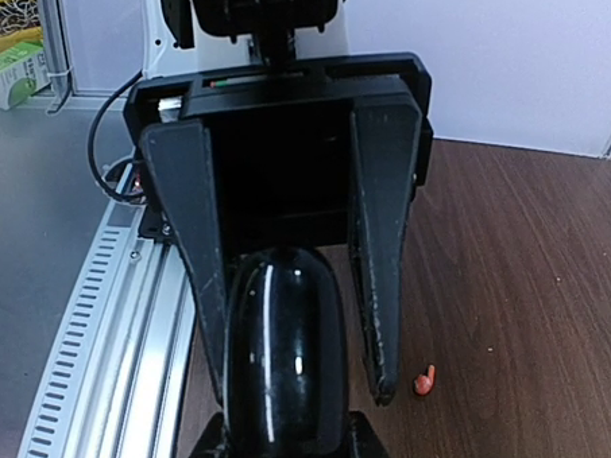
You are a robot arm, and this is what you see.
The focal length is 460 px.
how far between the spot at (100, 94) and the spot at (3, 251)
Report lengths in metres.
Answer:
0.34
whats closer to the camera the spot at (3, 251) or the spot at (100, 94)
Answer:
spot at (3, 251)
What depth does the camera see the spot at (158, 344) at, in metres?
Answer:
0.39
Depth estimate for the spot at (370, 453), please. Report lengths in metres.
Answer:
0.08
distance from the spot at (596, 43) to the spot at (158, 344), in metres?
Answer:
0.78
